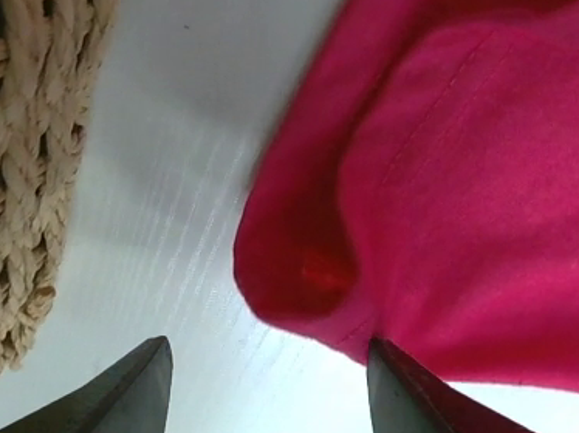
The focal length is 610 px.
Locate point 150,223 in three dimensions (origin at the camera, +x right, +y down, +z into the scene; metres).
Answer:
(-0.039, 0.002, 0.170)

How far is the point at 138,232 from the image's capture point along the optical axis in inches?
6.80

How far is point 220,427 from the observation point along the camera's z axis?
218mm

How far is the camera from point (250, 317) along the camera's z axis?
0.606 feet

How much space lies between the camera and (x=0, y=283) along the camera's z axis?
14.4 cm

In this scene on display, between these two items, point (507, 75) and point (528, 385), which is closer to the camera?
point (507, 75)

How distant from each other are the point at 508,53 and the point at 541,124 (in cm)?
1.8

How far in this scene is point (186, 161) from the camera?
15.8 centimetres

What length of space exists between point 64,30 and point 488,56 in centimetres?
8.4

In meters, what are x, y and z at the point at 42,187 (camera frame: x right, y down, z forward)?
(-0.057, -0.007, 0.140)

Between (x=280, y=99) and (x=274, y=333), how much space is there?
0.076 m

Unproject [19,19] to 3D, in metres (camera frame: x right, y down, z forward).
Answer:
(-0.042, -0.030, 0.096)

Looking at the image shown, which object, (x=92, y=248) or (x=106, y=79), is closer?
(x=106, y=79)

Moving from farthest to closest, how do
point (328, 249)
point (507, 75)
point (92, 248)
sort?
point (92, 248), point (328, 249), point (507, 75)

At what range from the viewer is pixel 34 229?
149 mm

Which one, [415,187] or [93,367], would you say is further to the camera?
[93,367]

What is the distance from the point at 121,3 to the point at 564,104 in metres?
0.099

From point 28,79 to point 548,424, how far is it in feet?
0.584

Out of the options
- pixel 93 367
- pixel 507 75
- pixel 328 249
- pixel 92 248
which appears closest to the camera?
pixel 507 75

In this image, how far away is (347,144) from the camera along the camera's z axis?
0.146 metres

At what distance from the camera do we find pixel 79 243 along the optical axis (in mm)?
178

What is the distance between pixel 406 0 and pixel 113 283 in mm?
116

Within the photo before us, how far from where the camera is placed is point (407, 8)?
0.421ft
